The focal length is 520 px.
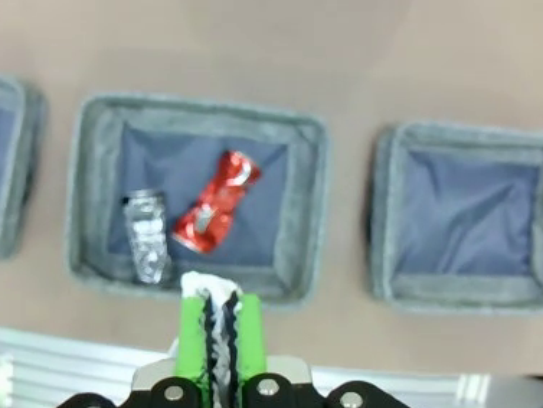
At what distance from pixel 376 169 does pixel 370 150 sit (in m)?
0.036

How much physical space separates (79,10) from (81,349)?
51.2 centimetres

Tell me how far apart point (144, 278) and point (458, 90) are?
0.475m

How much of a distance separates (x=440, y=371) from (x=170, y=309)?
15.00 inches

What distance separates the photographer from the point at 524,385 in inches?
65.87

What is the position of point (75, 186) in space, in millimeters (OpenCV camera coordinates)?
(-218, -19, 560)

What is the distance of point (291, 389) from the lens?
4.23 inches

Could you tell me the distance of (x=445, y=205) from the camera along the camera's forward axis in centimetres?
67.4

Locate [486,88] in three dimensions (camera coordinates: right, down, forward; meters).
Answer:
(0.301, -0.157, 0.682)

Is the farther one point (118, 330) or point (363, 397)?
point (118, 330)

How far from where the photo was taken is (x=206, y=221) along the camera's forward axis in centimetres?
60.2

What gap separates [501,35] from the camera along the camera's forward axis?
681 millimetres

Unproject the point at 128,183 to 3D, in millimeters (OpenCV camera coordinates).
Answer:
(-174, -25, 629)

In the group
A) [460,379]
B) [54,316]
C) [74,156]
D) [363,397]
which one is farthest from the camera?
[460,379]

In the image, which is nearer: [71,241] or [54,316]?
[71,241]

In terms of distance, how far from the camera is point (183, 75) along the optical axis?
25.09 inches

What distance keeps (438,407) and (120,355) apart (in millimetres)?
542

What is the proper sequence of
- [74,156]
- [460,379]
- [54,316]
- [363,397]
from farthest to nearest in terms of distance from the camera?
[460,379] > [54,316] > [74,156] > [363,397]

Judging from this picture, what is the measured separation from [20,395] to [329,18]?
75.1 cm

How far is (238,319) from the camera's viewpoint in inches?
5.36

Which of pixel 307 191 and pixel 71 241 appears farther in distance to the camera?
pixel 307 191

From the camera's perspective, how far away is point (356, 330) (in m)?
0.674

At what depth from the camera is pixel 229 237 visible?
646 mm
